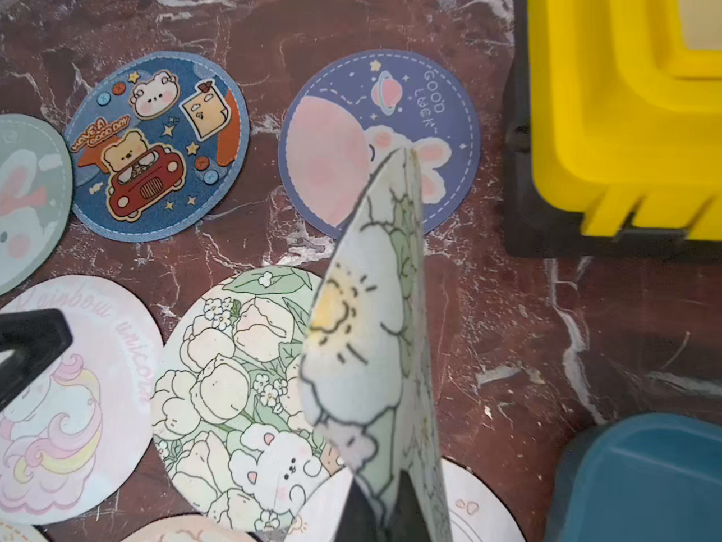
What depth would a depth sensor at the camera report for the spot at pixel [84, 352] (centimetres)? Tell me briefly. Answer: Estimated at 32.3 cm.
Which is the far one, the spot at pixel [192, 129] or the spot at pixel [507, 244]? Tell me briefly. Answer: The farther one is the spot at pixel [192, 129].
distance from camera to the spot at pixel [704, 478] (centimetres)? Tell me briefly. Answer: 23.9 cm.
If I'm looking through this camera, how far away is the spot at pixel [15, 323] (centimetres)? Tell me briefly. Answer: I'd say 12.5 cm.
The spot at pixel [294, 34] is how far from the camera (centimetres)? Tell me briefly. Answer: 37.6 cm or so.
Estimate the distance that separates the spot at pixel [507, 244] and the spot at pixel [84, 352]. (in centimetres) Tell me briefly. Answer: It comes to 35.3 cm.
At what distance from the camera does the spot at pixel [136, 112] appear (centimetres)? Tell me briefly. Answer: Looks like 37.3 cm.
